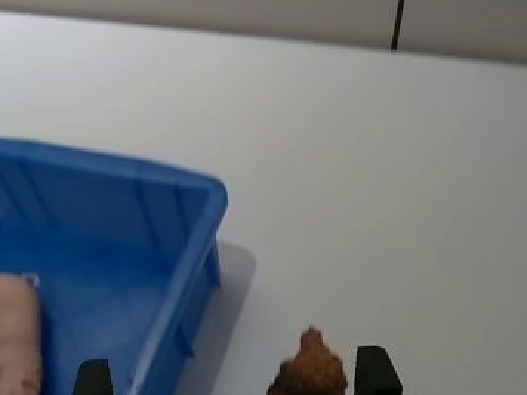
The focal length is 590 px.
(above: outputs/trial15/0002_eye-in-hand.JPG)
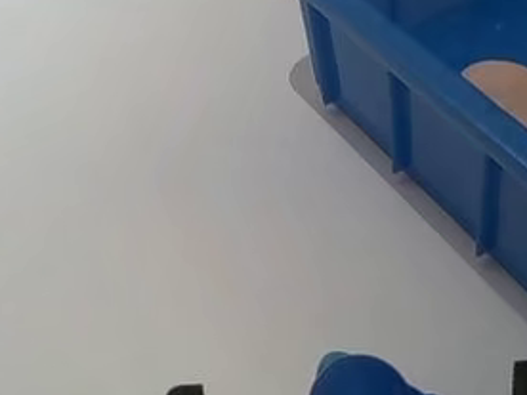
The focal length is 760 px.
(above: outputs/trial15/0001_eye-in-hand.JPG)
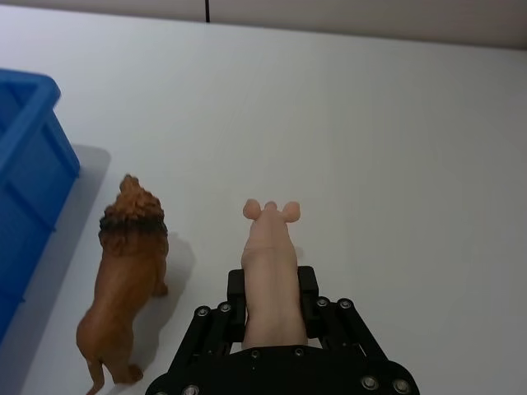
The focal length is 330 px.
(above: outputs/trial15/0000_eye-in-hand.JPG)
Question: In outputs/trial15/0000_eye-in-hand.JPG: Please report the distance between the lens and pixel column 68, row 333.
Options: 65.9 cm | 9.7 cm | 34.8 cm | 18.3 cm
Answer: 18.3 cm

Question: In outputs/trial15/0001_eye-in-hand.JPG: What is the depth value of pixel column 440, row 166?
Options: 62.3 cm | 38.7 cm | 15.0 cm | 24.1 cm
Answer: 24.1 cm

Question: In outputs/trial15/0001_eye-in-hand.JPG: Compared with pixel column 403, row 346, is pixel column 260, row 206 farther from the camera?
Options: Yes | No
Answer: Yes

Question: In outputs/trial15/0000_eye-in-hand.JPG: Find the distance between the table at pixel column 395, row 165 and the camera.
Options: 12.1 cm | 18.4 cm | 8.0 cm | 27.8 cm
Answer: 27.8 cm

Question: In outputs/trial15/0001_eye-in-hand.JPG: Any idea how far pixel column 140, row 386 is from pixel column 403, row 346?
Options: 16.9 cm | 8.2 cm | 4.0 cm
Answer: 8.2 cm

